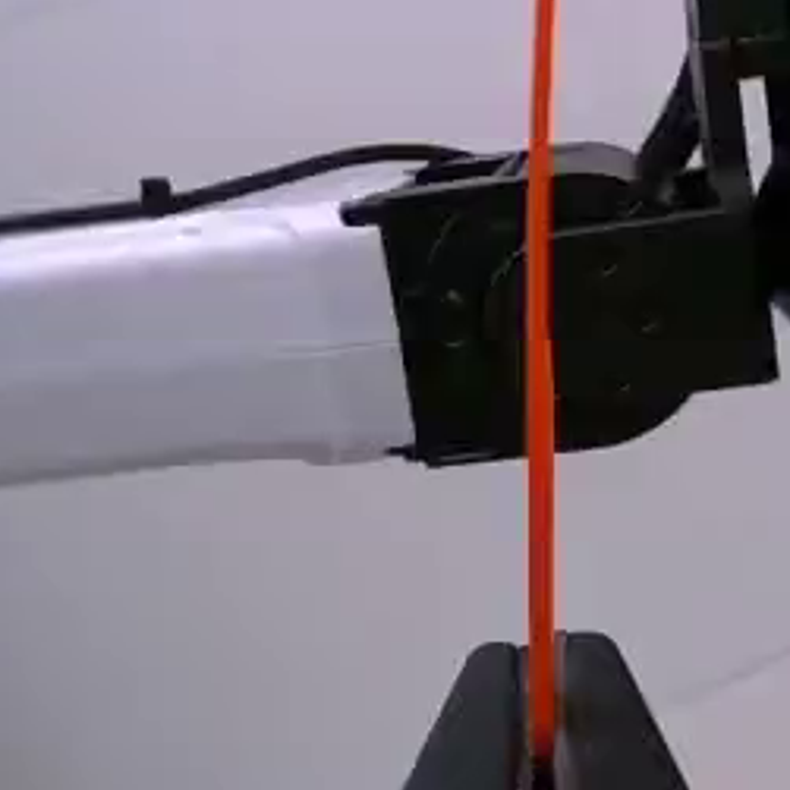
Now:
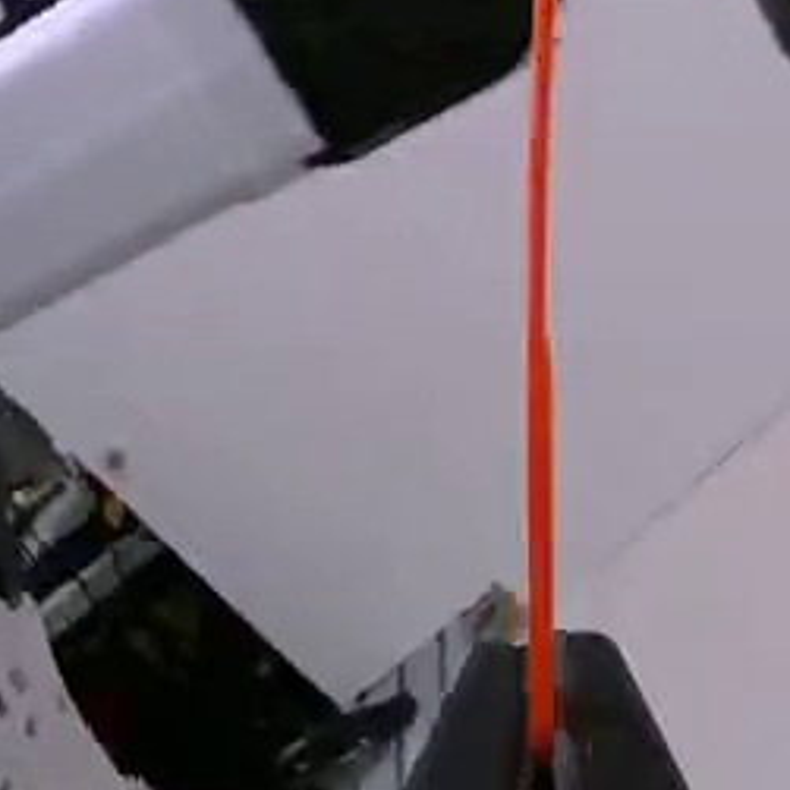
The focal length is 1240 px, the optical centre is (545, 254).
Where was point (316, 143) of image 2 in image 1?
[409, 439]
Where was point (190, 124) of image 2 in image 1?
[283, 378]
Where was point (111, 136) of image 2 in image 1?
[198, 359]
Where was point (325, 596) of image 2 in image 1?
[51, 786]
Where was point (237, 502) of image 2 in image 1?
[3, 655]
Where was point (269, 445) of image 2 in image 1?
[61, 606]
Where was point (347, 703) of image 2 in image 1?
out of view
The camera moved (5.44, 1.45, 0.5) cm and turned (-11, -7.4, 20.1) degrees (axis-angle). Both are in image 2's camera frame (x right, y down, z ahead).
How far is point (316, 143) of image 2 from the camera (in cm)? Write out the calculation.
Match in image 1: (409, 439)
Lens distortion: small
Without the rotation = (409, 439) rotated by (11, 7.4, -20.1) degrees = (597, 211)
Parallax in x = 597 - 316 = 281 px
Pixels from centre = 597 - 545 = 52 px
Depth = (focal length · move right - pixels from centre · move ahead) / parallax = (1240 · 5.44 - 52 · 0.5) / 281 = (6745.6 - 26) / 281 = 6719.6 / 281 = 23.9 cm
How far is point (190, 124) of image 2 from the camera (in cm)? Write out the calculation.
Match in image 1: (283, 378)
Lens distortion: small
Without the rotation = (283, 378) rotated by (11, 7.4, -20.1) degrees = (461, 197)
Parallax in x = 461 - 190 = 271 px
Pixels from centre = 461 - 545 = -84 px
Depth = (focal length · move right - pixels from centre · move ahead) / parallax = (1240 · 5.44 - (-84) · 0.5) / 271 = (6745.6 - (-42)) / 271 = 6787.6 / 271 = 25.0 cm
